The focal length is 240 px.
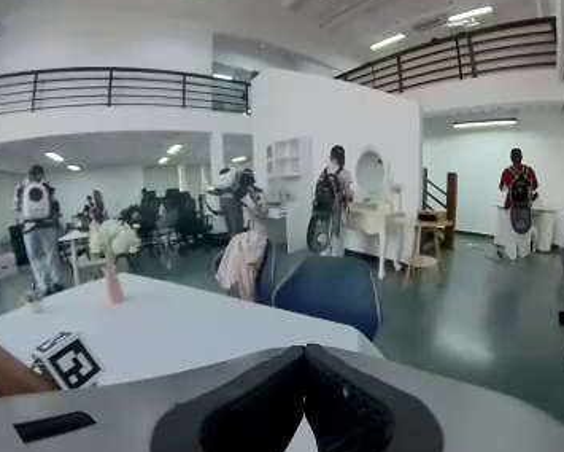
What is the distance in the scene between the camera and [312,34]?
569.8 centimetres

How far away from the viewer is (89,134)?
373.0cm

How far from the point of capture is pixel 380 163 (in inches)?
110.88

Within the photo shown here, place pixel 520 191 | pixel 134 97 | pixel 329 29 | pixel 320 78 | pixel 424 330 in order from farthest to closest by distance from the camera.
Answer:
pixel 329 29
pixel 134 97
pixel 320 78
pixel 520 191
pixel 424 330

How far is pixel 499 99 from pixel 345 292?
3913 mm

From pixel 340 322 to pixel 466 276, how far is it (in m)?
2.506

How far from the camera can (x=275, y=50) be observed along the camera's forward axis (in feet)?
18.220

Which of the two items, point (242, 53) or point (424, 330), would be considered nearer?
point (424, 330)

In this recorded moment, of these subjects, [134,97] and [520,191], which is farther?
[134,97]

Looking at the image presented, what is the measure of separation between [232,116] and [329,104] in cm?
248.7

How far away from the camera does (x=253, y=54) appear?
5730mm

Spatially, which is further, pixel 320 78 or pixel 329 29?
pixel 329 29

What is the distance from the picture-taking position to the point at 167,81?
13.892 feet

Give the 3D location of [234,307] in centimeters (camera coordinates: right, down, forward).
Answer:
(-15.6, 26.4, 74.9)

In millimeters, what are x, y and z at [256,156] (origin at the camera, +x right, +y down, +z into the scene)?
(-550, -1474, 5016)

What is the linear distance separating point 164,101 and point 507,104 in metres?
6.047

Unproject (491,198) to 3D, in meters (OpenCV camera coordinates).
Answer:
(3.819, -0.531, 3.462)

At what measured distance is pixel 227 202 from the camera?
321.3cm

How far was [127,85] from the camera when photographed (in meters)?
3.945

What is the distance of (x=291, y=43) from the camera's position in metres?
5.519

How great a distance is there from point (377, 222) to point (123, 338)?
254.6cm

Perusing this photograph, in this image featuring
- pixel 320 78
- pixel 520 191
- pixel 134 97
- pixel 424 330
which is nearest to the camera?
pixel 424 330

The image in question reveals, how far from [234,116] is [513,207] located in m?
5.349
